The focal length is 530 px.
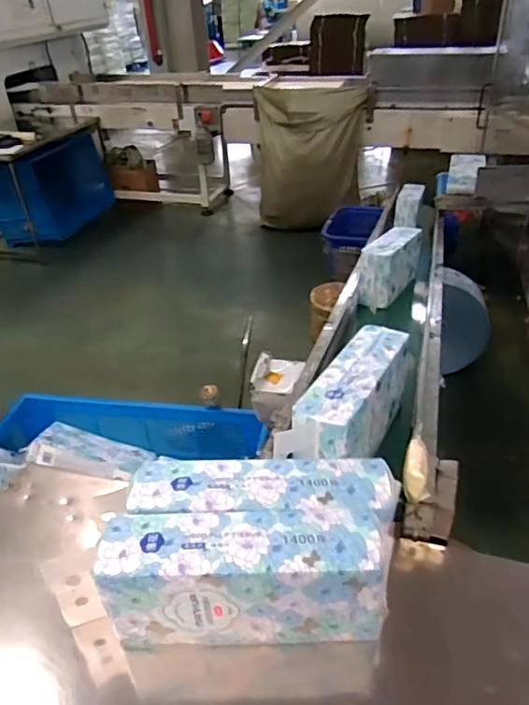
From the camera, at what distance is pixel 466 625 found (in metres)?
0.742

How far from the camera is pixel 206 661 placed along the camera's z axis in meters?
0.757

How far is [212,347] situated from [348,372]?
1867mm

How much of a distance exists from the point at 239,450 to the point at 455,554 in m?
0.978

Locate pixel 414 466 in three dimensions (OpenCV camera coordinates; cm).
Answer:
(22.6, 17.1, 80.5)

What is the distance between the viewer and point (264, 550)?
0.642 meters

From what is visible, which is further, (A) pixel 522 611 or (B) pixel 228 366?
(B) pixel 228 366

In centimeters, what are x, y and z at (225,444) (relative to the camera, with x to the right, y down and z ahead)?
(-12.5, 29.7, 172.6)

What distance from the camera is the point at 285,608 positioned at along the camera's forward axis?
2.153 feet

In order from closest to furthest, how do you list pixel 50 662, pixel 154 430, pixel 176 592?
pixel 176 592 < pixel 50 662 < pixel 154 430

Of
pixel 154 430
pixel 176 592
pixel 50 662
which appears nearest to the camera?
pixel 176 592

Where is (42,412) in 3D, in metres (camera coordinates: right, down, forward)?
(-0.720, 0.196, 1.734)

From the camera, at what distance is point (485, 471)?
1.914 m

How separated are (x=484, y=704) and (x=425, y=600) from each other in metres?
0.162

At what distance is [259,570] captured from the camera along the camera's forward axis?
2.030 ft

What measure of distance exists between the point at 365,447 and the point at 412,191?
5.741ft

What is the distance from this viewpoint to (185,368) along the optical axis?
2.533m

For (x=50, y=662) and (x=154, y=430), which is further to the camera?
(x=154, y=430)

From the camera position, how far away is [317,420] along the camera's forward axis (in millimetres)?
755

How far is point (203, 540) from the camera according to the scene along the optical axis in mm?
654

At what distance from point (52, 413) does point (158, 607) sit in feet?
3.999

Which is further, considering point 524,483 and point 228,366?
point 228,366

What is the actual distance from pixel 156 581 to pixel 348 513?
0.247m
